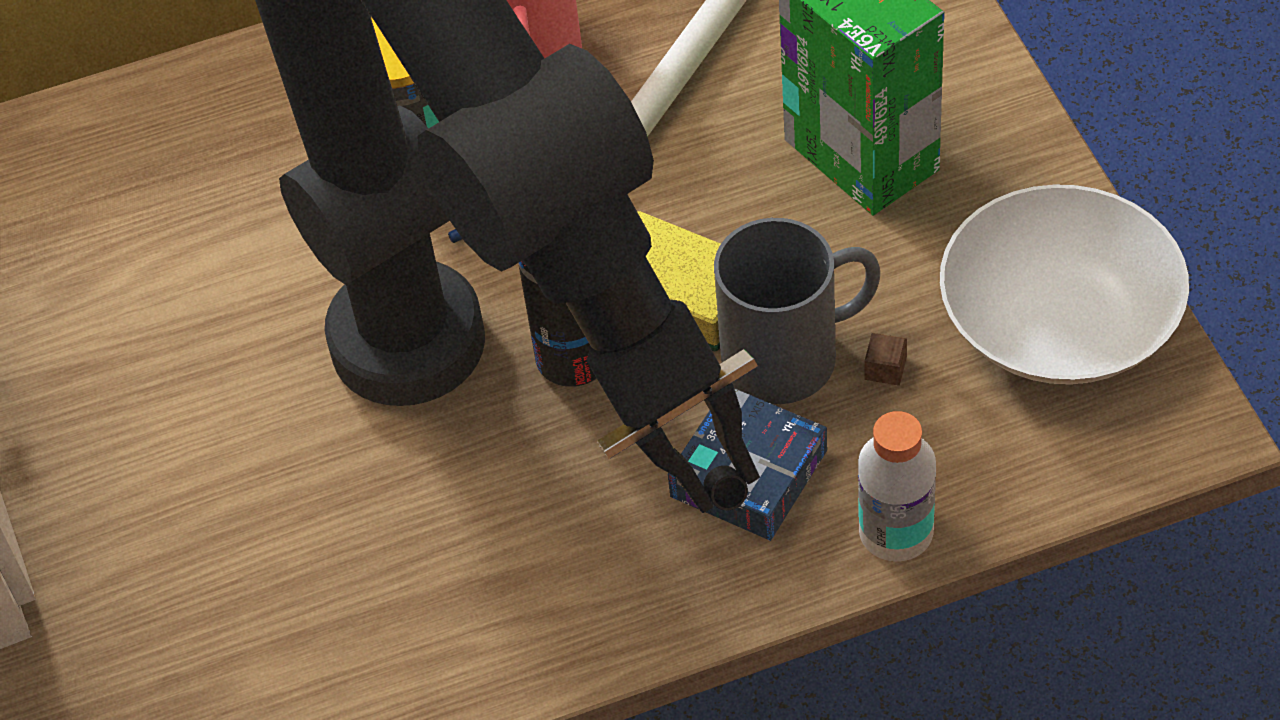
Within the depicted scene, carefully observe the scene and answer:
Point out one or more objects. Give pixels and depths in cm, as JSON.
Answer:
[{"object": "box", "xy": [774, 455], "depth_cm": 172.1}, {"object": "bowl", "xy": [1064, 283], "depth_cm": 181.9}]

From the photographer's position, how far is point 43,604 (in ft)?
5.671

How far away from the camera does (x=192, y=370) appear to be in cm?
183.5

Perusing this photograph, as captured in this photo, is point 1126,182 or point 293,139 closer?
point 293,139

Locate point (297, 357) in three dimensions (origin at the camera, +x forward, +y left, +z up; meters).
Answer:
(1.835, 0.241, 0.002)

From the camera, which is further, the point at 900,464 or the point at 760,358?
the point at 760,358

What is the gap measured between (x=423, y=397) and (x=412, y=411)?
14mm

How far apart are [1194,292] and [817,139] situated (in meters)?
1.082

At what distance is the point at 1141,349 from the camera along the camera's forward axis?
1.760 metres

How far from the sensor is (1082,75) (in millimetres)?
3039

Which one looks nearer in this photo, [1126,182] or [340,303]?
[340,303]

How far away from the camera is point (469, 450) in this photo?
177.7 cm

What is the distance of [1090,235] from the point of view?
1.823 meters

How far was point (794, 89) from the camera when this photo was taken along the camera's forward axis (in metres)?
1.860

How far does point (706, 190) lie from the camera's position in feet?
6.227

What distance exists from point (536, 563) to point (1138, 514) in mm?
396

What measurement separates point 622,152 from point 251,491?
1.823 ft

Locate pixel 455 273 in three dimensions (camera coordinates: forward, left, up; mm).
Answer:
(1825, 129, 60)
